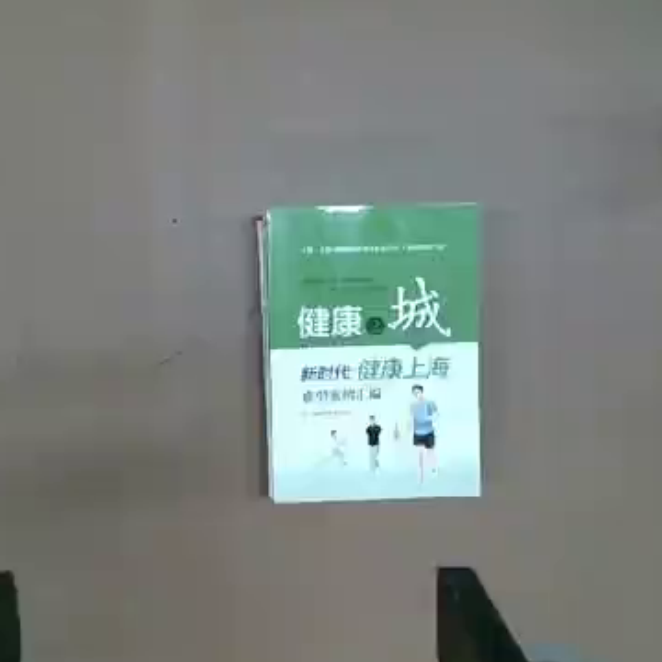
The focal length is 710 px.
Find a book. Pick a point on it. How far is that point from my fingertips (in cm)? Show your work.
Where the fingertips would meet: at (233, 572), depth ≈ 15.6 cm
Book: at (370, 287), depth ≈ 57.1 cm
Forward = object depth − fingertip depth = 57.1 − 15.6 = 41.5 cm
Right of the fingertips ≈ 8.7 cm
Down from the fingertips ≈ -8.3 cm
Straight-line distance = √(forward² + right² + down²) = √(41.5² + 8.7² + (-8.3)²) = 43.2 cm
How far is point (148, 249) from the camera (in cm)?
60.2
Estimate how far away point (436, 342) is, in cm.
57.8
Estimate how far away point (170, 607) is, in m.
0.623
